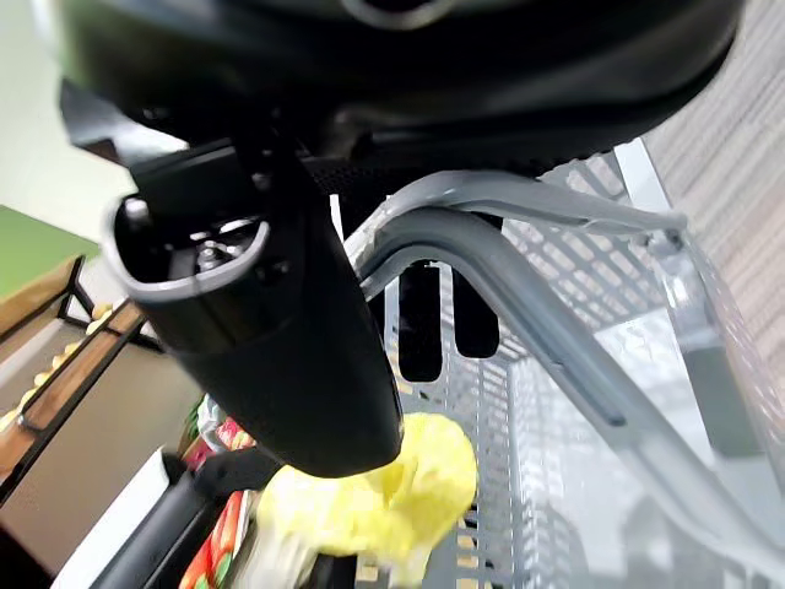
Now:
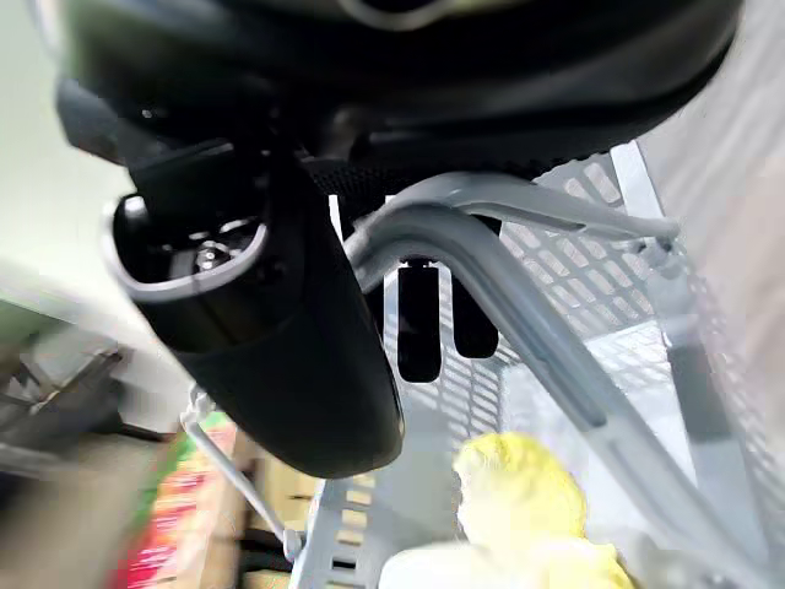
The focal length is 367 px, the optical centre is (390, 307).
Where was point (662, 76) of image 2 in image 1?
on the gripper
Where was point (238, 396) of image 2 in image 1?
on the gripper
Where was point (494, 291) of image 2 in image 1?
moved
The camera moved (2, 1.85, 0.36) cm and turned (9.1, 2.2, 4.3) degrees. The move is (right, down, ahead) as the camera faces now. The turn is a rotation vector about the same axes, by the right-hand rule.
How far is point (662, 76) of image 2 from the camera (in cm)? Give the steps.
Same point in image 1: it moves with the camera, so can't triangulate
Depth by eye ≈ 5.1 cm
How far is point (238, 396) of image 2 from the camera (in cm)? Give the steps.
Same point in image 1: it moves with the camera, so can't triangulate
Depth by eye ≈ 6.7 cm
